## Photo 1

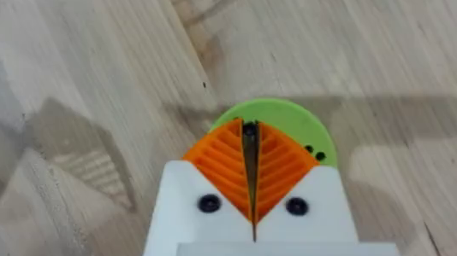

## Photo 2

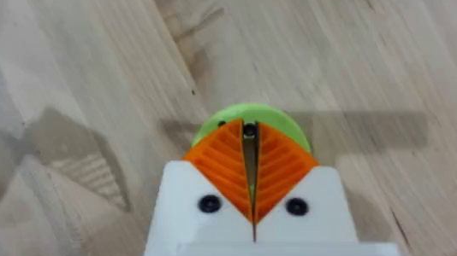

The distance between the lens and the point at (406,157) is 0.230 m.
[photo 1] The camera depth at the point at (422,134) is 0.203 m.
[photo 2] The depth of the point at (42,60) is 0.263 m.
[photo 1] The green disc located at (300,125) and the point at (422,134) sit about 0.085 m from each other.
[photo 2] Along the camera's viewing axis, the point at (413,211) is 0.227 m out.
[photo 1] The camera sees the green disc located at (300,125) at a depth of 0.195 m.
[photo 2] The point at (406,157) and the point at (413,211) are 0.041 m apart.
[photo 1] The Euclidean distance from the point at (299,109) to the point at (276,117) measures 0.015 m.
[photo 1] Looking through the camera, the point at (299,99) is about 0.215 m away.
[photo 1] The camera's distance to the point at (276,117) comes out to 0.198 m.
